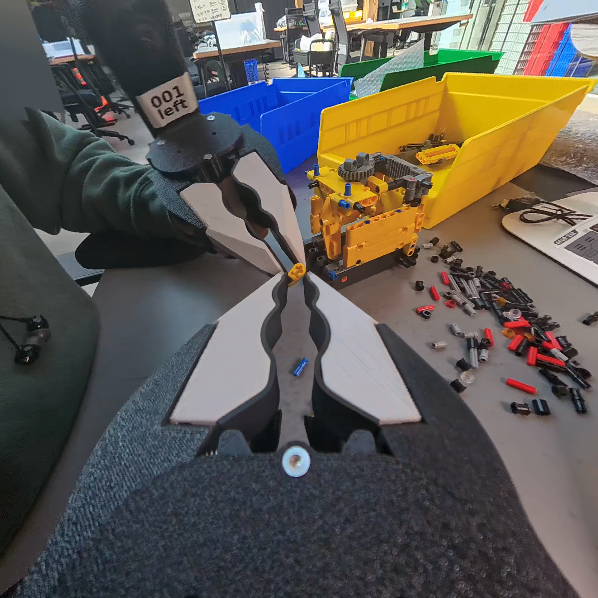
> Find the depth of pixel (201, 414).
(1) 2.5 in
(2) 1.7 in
(1)
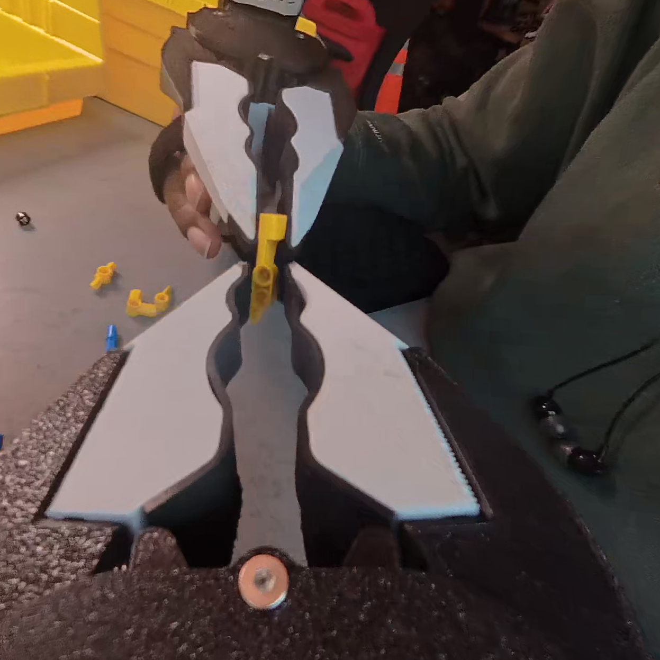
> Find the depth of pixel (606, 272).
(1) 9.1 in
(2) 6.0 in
(1)
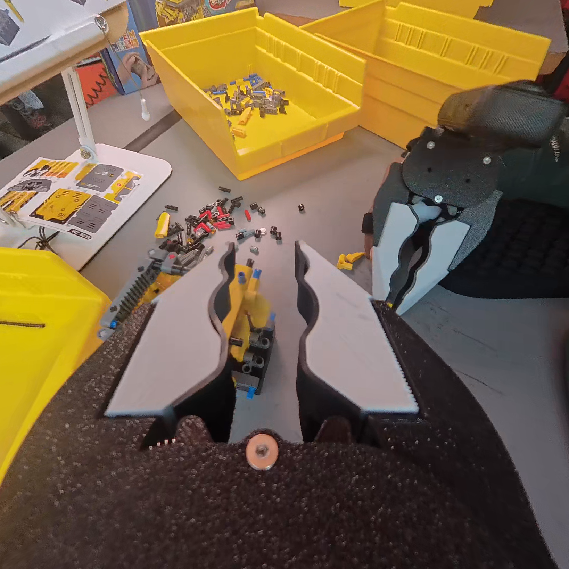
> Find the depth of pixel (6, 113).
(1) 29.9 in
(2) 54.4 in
(2)
